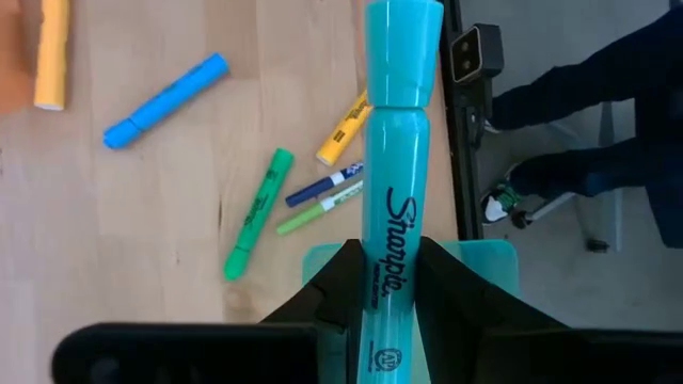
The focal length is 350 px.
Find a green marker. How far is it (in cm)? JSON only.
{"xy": [283, 158], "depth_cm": 30.8}
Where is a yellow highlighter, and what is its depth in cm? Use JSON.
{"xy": [48, 99], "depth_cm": 27.0}
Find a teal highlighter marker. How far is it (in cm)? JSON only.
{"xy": [401, 20], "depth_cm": 7.5}
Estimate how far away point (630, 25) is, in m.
1.404
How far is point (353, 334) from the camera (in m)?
0.073
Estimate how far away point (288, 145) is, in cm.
32.5
